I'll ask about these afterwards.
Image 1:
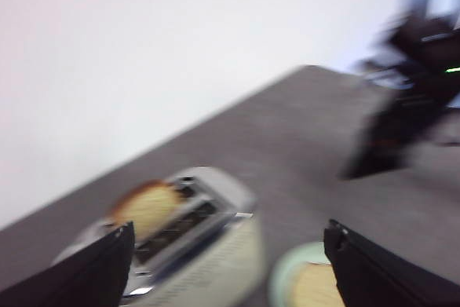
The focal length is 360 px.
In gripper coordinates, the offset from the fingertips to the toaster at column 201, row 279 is 4.1 cm left, 25.1 cm down and 29.5 cm forward.
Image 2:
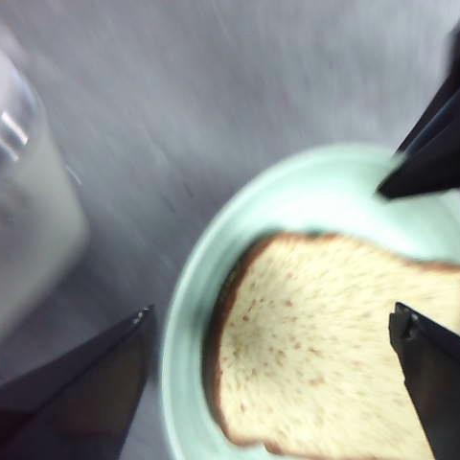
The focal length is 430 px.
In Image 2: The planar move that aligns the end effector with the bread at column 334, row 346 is 2.9 cm right and 6.0 cm down.
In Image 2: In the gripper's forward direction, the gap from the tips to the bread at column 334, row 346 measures 7.9 cm.
